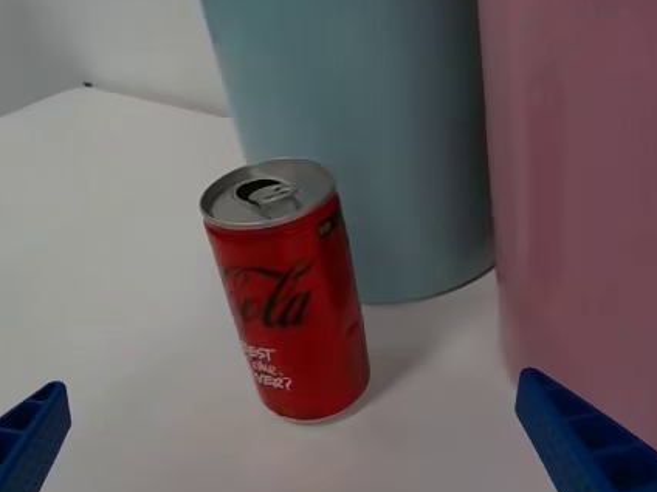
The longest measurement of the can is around 4 in.
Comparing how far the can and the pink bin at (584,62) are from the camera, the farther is the can.
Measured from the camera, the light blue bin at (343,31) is 10 in away.
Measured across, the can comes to 2 in.
